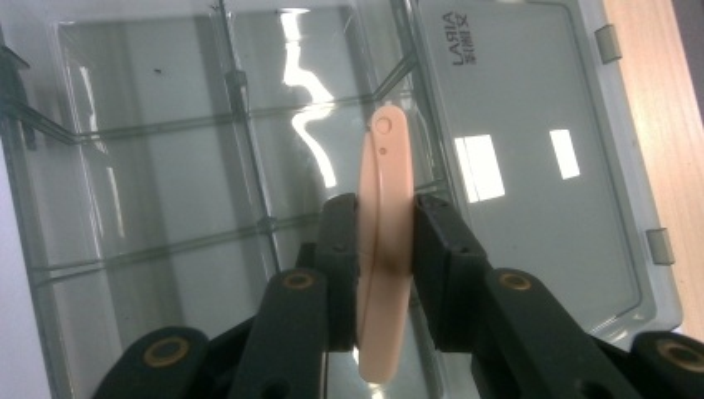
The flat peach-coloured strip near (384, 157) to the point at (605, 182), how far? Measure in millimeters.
173 mm
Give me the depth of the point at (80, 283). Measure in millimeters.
133 mm
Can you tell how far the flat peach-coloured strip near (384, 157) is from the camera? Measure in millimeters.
83 mm
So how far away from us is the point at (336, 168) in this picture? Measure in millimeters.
162 mm
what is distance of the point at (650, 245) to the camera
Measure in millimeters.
197 mm
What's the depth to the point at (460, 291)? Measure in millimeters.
71 mm
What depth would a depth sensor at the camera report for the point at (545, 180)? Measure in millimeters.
187 mm
